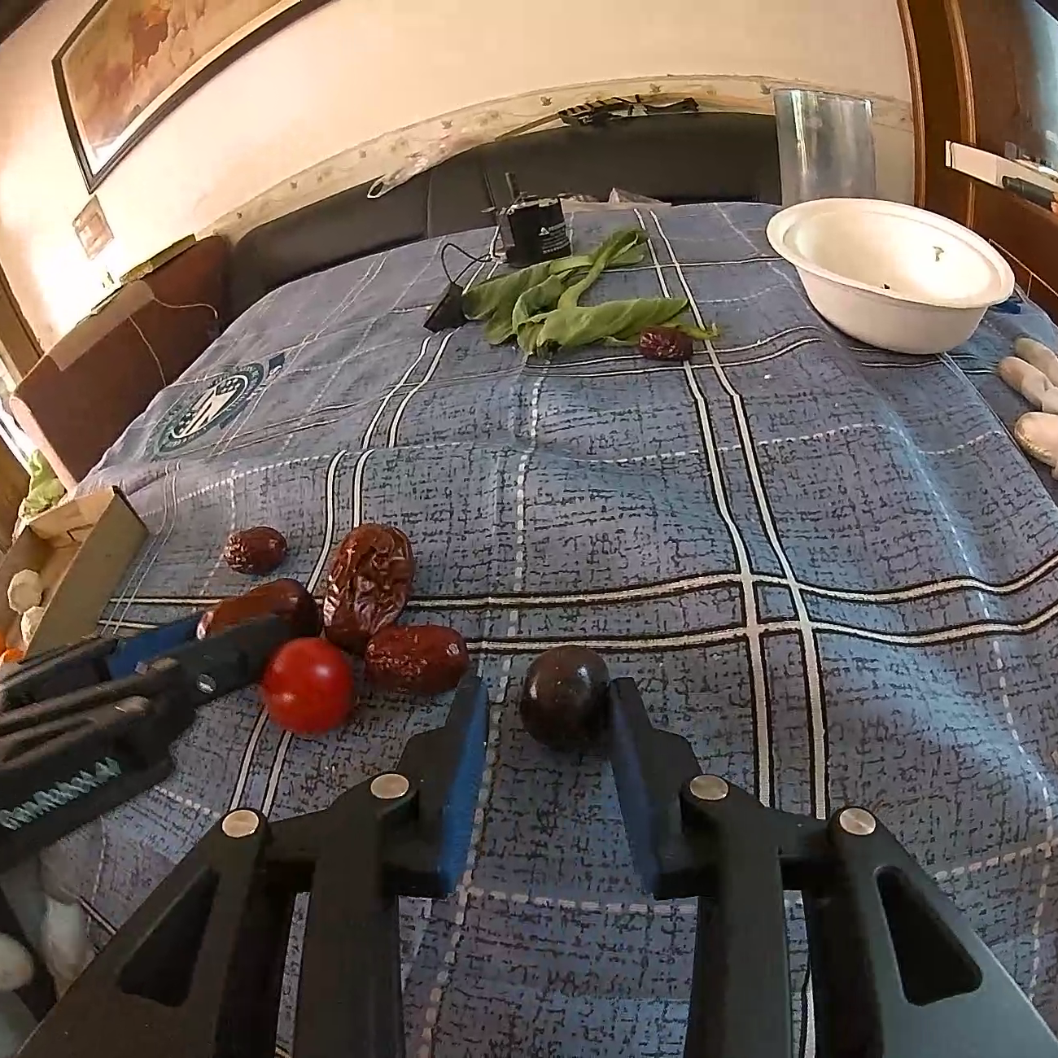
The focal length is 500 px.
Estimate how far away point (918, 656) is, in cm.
10.9
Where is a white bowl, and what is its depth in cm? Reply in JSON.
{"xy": [888, 273], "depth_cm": 22.0}
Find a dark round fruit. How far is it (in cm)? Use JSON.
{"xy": [566, 706], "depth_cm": 11.2}
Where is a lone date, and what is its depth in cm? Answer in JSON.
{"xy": [666, 343], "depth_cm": 22.0}
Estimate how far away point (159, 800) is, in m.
0.13
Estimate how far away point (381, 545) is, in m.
0.15
